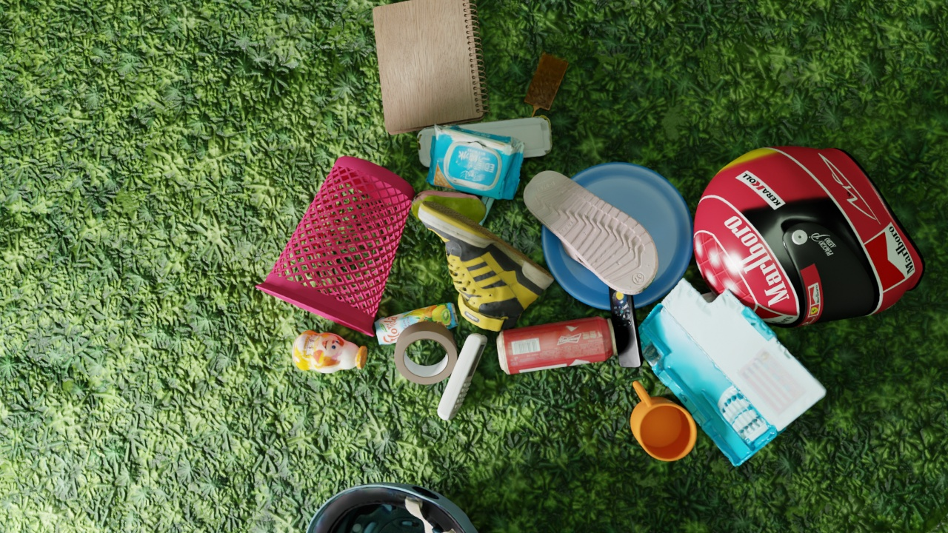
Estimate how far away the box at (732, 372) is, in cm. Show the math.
Edge pixels: (665, 296), (783, 429)
Actual size: about 23.8 cm
Size in pixels = sqrt((783 - 665)^2 + (429 - 296)^2) = 178 px
Focal length: about 680 px
Depth = focal length * actual size / size in pixels = 680 * 23.8 / 178 = 90.9 cm
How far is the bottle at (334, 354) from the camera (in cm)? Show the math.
Edge pixels: (292, 348), (366, 357)
Actual size: about 11.6 cm
Size in pixels = sqrt((366 - 292)^2 + (357 - 348)^2) = 75 px
Depth = focal length * actual size / size in pixels = 680 * 11.6 / 75 = 105.2 cm
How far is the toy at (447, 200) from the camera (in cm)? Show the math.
Edge pixels: (412, 202), (486, 209)
Actual size: about 11.2 cm
Size in pixels = sqrt((486 - 412)^2 + (209 - 202)^2) = 74 px
Depth = focal length * actual size / size in pixels = 680 * 11.2 / 74 = 102.9 cm
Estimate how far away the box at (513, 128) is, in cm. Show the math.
Edge pixels: (418, 149), (551, 136)
Actual size: about 20.9 cm
Size in pixels = sqrt((551 - 418)^2 + (149 - 136)^2) = 134 px
Depth = focal length * actual size / size in pixels = 680 * 20.9 / 134 = 106.1 cm
